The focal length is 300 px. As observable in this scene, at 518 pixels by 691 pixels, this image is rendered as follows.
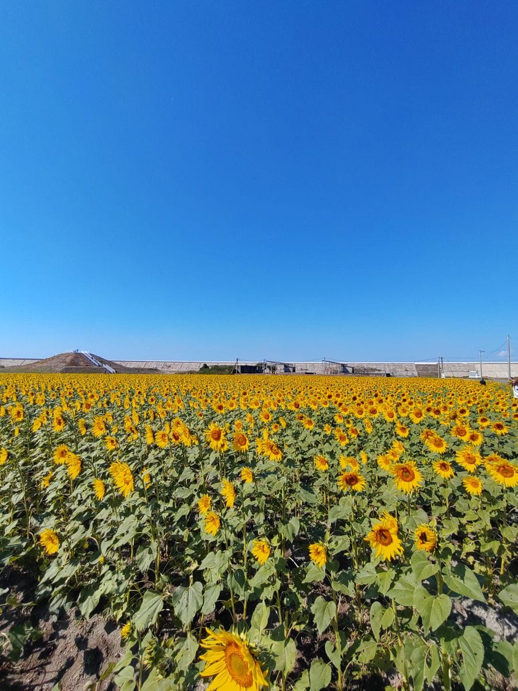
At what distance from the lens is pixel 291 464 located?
270cm

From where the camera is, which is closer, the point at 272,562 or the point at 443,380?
the point at 272,562

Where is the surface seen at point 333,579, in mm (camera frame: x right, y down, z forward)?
(523, 1639, 2117)

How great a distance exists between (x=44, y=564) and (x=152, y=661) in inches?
72.9

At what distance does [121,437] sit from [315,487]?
276 centimetres

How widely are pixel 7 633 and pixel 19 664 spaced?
1.20 feet

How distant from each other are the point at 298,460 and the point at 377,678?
6.88 feet

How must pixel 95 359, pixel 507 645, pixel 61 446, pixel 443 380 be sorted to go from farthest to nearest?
pixel 95 359 > pixel 443 380 > pixel 61 446 > pixel 507 645

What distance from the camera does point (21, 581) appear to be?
10.1ft

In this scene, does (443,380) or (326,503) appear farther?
(443,380)

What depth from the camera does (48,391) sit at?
10938 millimetres

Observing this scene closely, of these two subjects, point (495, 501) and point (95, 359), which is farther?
point (95, 359)

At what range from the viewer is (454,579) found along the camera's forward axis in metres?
1.49

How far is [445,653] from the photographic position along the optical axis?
1.53m

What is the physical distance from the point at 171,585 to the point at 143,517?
809 mm

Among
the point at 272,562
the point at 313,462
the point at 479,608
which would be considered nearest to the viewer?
the point at 272,562

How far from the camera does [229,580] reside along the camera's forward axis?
84.0 inches

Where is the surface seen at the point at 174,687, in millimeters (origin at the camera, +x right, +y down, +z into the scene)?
(-469, 1891, 1667)

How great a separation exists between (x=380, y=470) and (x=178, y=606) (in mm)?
2517

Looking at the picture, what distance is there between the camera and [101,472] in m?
3.74

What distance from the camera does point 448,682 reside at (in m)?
1.48

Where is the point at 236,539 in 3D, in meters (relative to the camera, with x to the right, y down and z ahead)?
(-0.20, 1.74, 2.70)

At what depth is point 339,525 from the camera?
11.7 ft
